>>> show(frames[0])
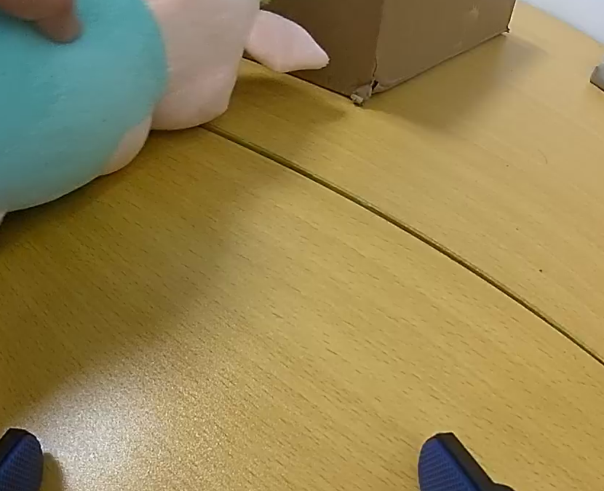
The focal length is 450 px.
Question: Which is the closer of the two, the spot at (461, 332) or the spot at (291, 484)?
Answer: spot at (291, 484)

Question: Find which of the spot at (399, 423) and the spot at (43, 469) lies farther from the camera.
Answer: spot at (399, 423)

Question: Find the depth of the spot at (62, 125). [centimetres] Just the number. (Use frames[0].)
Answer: 11.8

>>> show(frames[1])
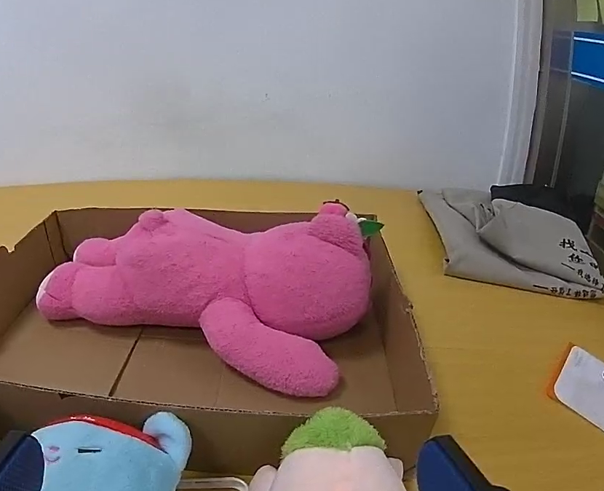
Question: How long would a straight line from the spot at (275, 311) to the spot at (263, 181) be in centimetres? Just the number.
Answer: 59.3

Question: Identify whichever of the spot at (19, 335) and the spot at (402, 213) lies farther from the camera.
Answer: spot at (402, 213)

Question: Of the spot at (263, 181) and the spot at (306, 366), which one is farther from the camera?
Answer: spot at (263, 181)

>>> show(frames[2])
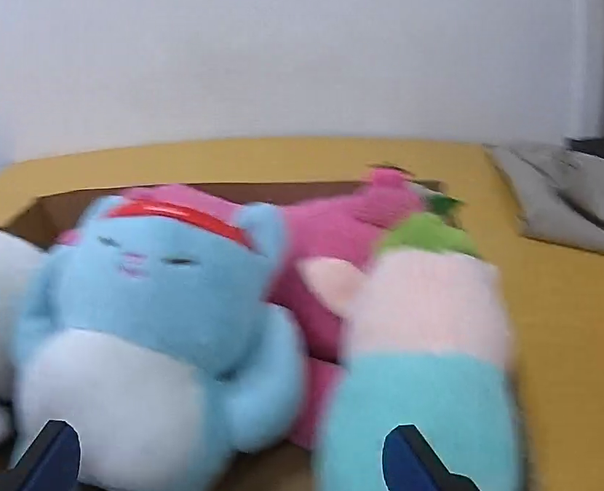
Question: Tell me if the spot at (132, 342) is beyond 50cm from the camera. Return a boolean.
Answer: False

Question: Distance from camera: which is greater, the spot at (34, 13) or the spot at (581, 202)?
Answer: spot at (34, 13)

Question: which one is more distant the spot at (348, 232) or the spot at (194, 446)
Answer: spot at (348, 232)

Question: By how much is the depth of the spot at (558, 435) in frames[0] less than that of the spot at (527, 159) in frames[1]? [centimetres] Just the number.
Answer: 83.8

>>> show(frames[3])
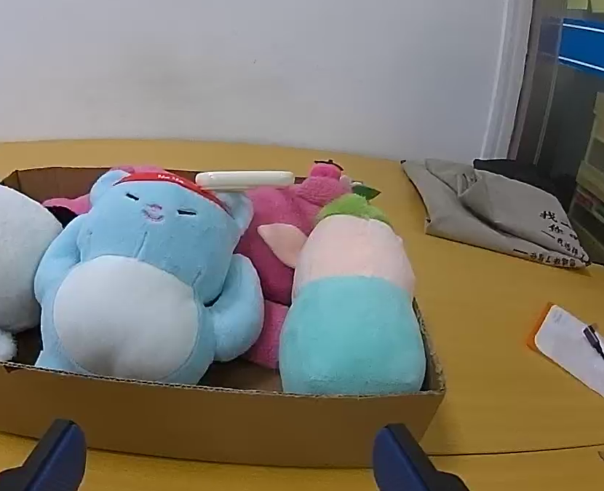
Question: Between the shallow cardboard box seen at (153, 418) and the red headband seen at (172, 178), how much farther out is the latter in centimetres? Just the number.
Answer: 7.7

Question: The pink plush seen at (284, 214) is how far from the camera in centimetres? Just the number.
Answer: 38.7

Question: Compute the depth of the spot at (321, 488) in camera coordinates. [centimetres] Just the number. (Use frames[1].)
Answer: 21.4

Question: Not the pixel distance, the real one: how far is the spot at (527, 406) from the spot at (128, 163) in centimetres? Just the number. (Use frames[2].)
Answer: 77.5

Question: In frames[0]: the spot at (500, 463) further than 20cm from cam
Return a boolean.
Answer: False

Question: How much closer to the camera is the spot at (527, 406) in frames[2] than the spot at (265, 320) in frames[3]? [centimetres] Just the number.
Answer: 6.5

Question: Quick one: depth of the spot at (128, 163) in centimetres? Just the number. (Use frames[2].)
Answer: 81.5

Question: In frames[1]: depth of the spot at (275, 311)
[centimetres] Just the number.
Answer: 41.7

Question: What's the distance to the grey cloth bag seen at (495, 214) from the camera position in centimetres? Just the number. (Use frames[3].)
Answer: 67.5

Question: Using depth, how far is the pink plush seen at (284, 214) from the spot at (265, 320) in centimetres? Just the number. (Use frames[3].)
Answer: 9.2

